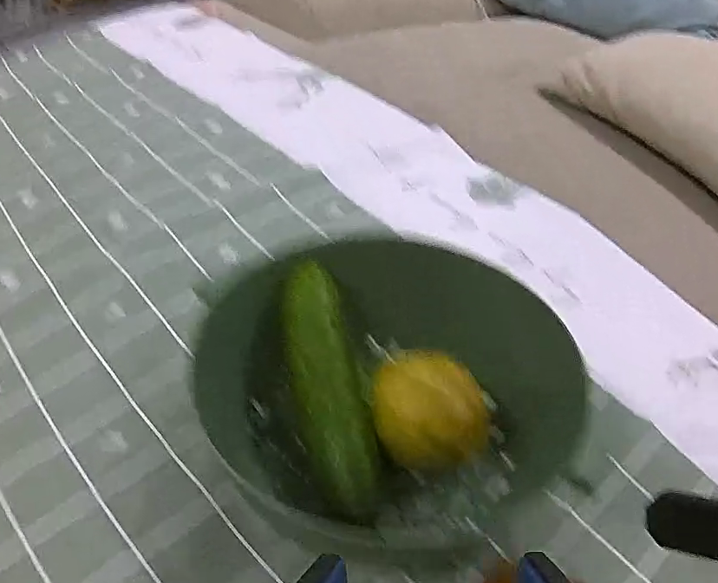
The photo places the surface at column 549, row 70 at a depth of 0.803 meters.
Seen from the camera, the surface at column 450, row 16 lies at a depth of 1.011 meters.
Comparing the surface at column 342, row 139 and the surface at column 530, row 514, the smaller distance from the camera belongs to the surface at column 530, row 514.
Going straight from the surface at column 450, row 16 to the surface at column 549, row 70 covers 0.285 meters.
